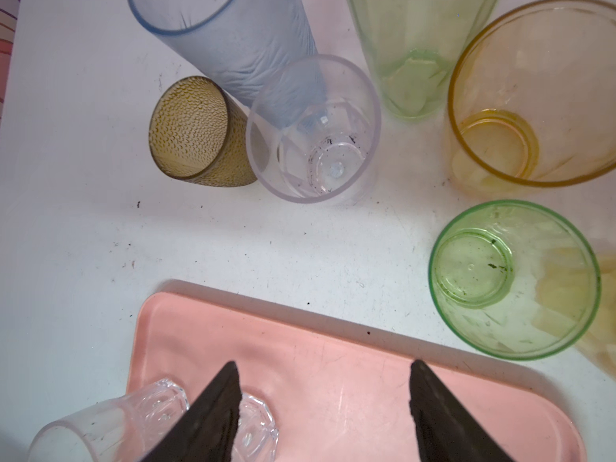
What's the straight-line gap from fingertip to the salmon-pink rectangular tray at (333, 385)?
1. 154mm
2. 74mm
1.
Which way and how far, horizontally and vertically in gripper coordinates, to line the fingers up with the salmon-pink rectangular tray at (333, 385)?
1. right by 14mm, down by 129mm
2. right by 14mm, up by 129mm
1.
